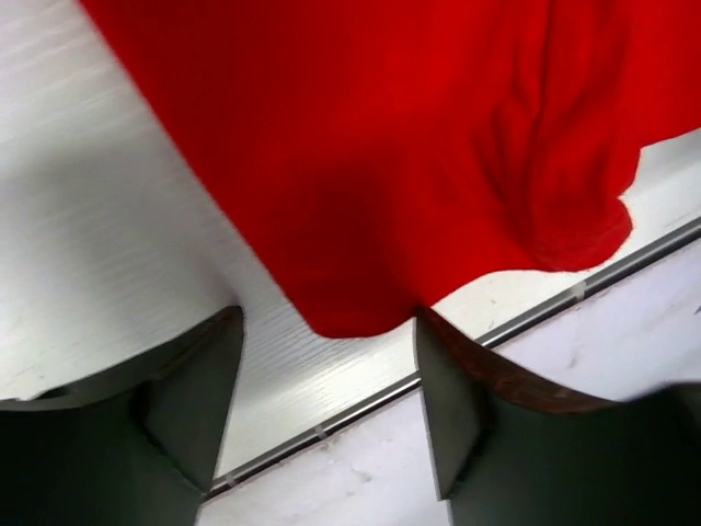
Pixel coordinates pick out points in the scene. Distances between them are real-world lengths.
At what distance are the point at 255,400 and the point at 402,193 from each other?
11.0 cm

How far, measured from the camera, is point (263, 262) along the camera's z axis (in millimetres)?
136

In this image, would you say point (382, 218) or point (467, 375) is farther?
point (382, 218)

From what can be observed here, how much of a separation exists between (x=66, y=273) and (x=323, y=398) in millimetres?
126

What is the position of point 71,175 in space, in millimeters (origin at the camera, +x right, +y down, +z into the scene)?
(-63, -21, 100)

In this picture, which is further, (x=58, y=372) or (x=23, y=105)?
(x=58, y=372)

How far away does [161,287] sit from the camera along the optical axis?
12.9 cm

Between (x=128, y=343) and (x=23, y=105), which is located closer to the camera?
(x=23, y=105)

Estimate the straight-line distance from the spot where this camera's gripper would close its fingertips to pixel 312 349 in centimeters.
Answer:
3.3

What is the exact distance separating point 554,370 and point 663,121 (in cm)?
18.3

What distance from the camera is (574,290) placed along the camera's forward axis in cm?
23.0

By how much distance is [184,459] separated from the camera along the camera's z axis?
9.8 cm

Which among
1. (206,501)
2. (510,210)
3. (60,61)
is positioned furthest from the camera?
(206,501)

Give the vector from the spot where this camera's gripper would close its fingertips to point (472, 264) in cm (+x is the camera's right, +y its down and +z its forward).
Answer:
(5.5, -1.8, 1.6)

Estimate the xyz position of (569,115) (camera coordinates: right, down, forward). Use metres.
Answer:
(0.071, -0.048, 0.134)

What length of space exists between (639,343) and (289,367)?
285 millimetres

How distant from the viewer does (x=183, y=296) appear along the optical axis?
135 mm

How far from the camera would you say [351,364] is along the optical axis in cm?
19.4

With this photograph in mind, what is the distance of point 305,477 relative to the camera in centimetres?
24.4

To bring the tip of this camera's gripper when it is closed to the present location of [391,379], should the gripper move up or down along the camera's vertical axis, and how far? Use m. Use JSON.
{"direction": "down", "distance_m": 0.040}

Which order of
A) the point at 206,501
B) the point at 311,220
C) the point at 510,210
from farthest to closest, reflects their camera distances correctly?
the point at 206,501 → the point at 510,210 → the point at 311,220

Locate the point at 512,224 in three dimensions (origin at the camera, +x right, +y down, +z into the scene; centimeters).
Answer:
(6.1, -1.5, 15.4)

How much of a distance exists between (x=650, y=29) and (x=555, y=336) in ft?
0.56

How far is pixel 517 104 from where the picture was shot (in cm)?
12.9

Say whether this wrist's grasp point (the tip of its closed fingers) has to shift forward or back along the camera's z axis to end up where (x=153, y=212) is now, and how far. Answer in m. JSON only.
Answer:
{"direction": "back", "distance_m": 0.036}

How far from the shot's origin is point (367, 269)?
0.15m

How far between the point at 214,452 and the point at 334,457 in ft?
0.45
